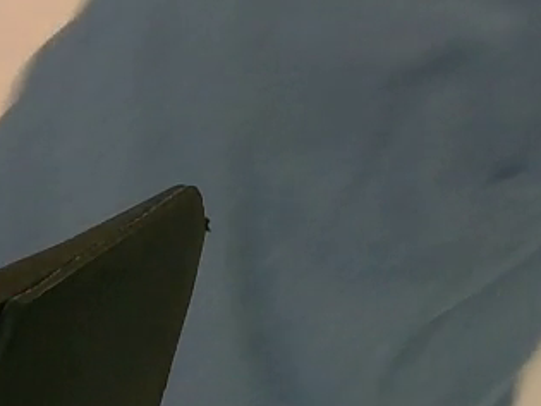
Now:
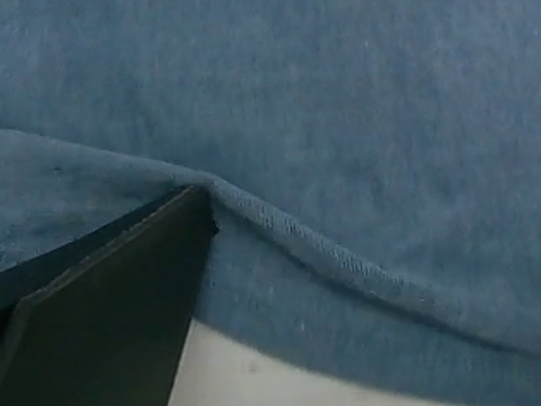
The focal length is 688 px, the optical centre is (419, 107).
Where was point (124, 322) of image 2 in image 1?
on the gripper
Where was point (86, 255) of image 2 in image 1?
on the gripper
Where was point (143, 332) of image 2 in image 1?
on the gripper
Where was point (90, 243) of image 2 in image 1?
on the gripper
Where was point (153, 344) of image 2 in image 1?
on the gripper
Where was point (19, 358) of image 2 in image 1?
on the gripper
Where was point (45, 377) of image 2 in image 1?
on the gripper
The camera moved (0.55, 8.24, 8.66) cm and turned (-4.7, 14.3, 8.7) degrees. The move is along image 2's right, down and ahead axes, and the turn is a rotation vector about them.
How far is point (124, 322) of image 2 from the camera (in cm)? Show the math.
Same point in image 1: it moves with the camera, so can't triangulate
Estimated depth: about 10.7 cm
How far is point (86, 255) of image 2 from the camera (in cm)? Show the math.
Same point in image 1: it moves with the camera, so can't triangulate
Estimated depth: about 10.2 cm
